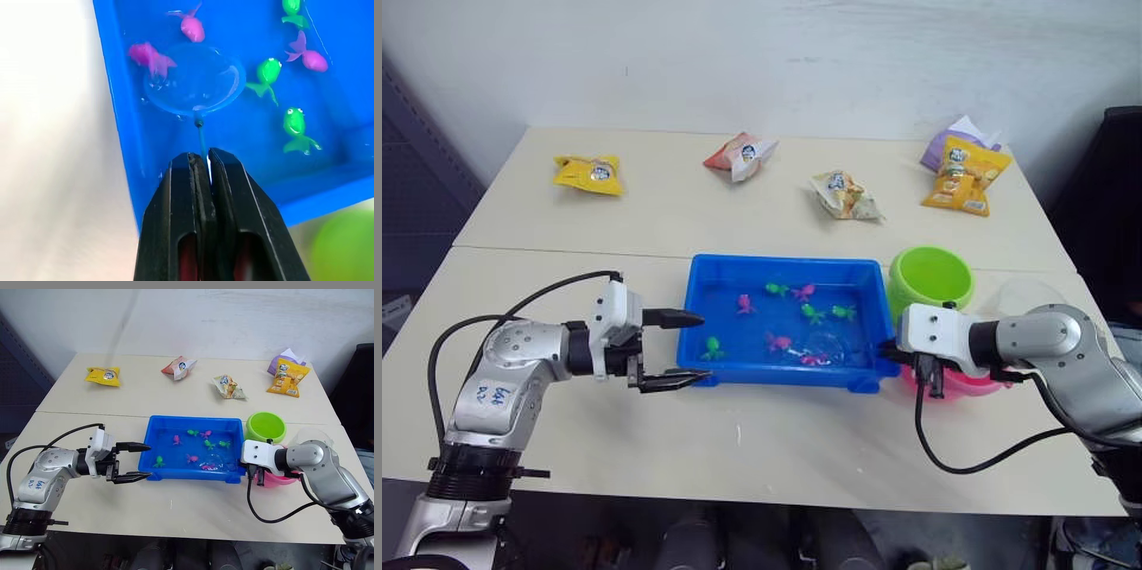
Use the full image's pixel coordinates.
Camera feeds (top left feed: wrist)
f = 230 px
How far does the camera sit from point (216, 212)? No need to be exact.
7 centimeters
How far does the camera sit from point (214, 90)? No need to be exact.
16 centimeters
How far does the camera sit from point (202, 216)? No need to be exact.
6 centimeters
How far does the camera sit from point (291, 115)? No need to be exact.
18 centimeters
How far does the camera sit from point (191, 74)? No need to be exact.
16 centimeters
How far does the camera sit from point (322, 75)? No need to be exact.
20 centimeters
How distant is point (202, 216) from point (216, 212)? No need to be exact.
1 centimeter
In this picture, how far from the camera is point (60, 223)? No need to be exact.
17 centimeters
